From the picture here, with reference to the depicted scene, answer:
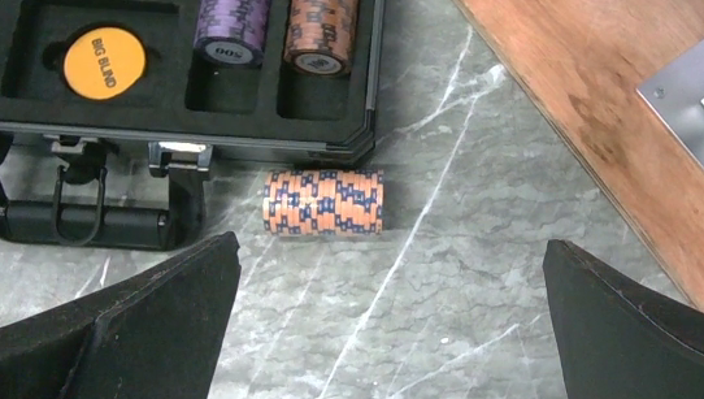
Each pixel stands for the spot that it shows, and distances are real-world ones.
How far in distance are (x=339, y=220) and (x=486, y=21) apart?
0.176m

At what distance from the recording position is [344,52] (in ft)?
1.064

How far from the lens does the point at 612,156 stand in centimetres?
35.3

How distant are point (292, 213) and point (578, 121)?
7.69 inches

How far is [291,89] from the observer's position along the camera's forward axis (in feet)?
1.140

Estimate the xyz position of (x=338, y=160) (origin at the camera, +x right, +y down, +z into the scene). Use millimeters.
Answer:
(-7, -23, 335)

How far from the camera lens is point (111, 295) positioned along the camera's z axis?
0.107 m

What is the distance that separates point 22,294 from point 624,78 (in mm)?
407

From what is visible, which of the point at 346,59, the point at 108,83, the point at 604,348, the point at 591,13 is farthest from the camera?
the point at 591,13

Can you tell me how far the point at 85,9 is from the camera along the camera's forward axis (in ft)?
1.171

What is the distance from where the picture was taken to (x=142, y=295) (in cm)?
10.5

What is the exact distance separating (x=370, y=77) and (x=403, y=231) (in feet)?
0.327

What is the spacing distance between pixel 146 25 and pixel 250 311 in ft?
0.609

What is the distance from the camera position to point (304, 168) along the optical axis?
1.166 feet

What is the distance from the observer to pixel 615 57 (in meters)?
0.369

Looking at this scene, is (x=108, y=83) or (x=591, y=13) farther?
(x=591, y=13)

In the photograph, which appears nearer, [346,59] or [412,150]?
[346,59]

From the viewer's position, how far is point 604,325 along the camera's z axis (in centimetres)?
10.0

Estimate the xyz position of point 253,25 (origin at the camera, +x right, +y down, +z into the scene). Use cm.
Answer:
(-5.5, -10.0, 32.7)

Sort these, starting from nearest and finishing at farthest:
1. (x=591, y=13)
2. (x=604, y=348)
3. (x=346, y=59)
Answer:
(x=604, y=348)
(x=346, y=59)
(x=591, y=13)

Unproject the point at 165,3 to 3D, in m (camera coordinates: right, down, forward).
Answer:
(-0.110, -0.117, 0.343)
